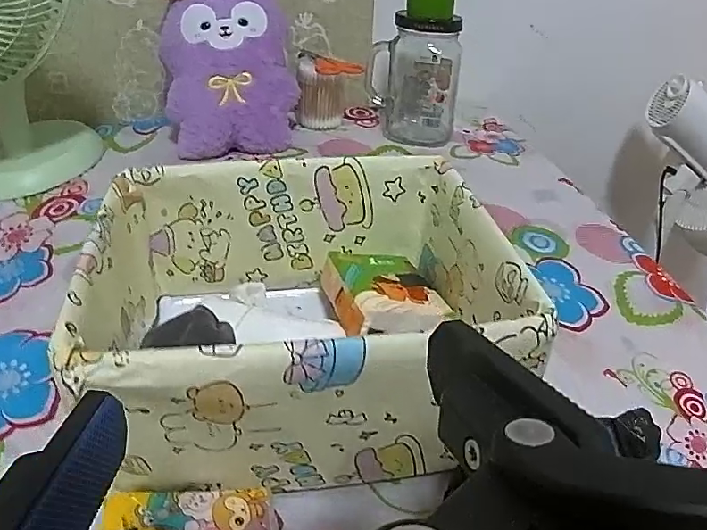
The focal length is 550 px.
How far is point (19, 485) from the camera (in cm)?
7.5
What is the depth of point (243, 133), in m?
0.545
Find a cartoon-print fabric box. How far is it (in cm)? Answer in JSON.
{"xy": [288, 415], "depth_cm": 19.8}
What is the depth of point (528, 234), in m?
0.441
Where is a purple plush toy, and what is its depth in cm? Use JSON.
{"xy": [234, 89], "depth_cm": 52.7}
